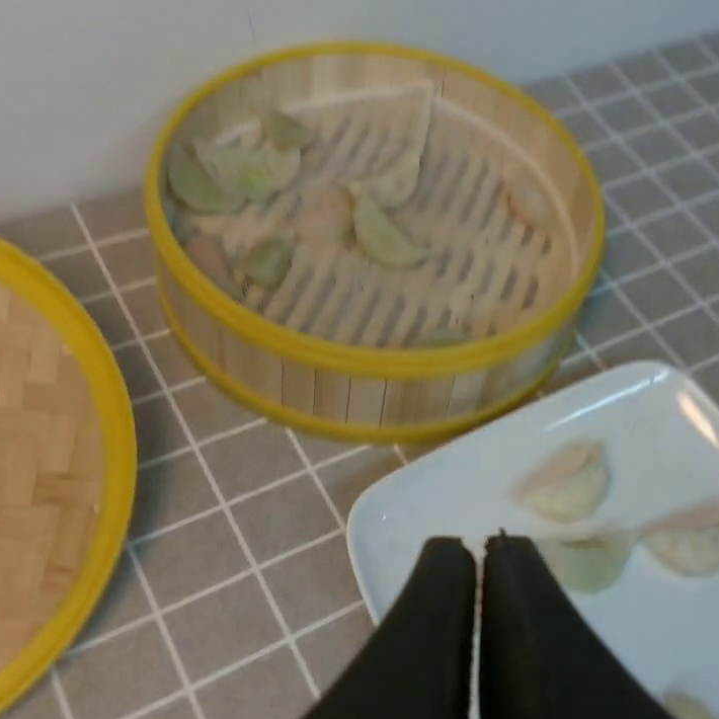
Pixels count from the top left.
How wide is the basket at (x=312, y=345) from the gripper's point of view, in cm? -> Around 24 centimetres
